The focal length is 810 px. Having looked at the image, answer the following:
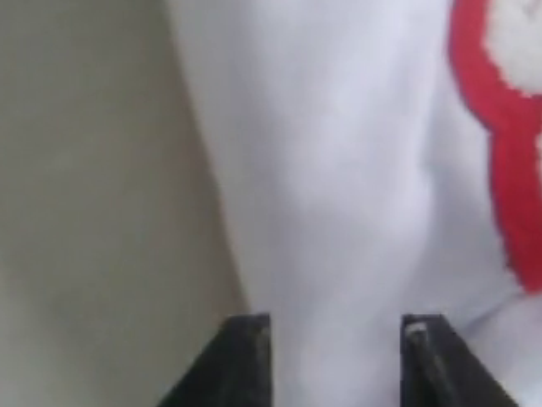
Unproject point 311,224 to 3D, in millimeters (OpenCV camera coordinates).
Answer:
(7, 4, 141)

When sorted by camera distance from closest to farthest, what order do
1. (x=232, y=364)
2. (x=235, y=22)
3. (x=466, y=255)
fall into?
(x=232, y=364), (x=235, y=22), (x=466, y=255)

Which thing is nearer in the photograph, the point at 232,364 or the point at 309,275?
the point at 232,364

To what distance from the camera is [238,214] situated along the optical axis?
0.478ft

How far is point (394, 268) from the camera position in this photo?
0.494 feet

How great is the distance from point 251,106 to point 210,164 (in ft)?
0.068

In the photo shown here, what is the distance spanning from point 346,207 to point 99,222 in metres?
0.044

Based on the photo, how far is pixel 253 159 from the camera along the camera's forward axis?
0.449 feet

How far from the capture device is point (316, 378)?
0.485 feet

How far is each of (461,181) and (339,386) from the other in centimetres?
4.5

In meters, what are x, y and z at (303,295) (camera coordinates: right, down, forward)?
(0.006, 0.016, 0.145)

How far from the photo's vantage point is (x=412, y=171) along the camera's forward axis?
0.490ft

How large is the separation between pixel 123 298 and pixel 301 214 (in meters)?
0.038

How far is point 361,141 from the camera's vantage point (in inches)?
5.56

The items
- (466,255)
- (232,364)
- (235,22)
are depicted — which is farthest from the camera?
(466,255)

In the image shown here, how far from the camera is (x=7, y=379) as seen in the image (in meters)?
0.143

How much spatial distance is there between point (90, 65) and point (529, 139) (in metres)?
0.086

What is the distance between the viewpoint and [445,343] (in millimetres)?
104

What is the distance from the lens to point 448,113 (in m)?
0.152

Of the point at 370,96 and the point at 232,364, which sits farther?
the point at 370,96

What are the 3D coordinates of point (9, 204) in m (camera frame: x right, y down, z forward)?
(-0.043, 0.000, 0.139)

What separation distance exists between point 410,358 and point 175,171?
66mm
